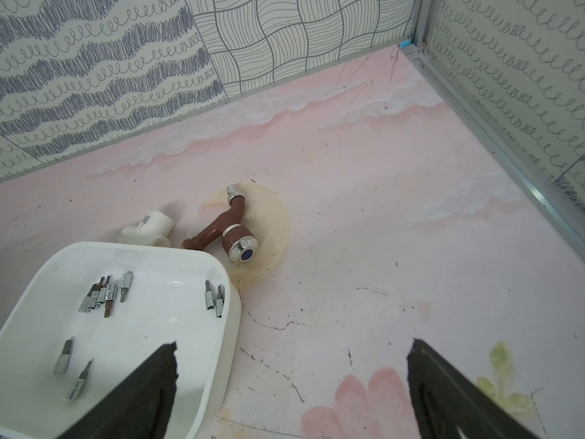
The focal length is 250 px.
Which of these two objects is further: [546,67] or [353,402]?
[546,67]

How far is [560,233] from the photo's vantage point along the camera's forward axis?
26.3 centimetres

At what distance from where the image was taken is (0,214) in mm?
438

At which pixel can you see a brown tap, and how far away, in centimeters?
(233, 232), 29.2 centimeters

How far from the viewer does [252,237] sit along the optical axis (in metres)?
0.293

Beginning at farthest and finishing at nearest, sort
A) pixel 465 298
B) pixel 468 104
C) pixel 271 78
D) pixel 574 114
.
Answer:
pixel 271 78
pixel 468 104
pixel 574 114
pixel 465 298

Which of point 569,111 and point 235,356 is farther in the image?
point 569,111

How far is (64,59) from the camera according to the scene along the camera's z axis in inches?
14.83

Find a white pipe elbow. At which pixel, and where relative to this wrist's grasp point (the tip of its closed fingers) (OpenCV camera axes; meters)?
[148,228], offset (-0.186, -0.038, 0.221)

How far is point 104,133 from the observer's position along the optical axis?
49.2 cm

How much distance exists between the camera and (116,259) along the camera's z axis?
0.307m

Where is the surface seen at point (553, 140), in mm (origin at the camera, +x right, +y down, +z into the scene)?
(337, -95, 320)

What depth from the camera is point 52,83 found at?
15.74 inches

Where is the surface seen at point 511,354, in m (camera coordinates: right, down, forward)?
(0.196, 0.112, 0.225)

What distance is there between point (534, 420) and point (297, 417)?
19.3cm

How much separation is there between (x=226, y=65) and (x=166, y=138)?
167 mm

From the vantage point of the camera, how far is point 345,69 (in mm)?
446

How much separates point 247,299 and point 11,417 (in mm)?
231

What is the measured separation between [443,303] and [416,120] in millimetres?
245
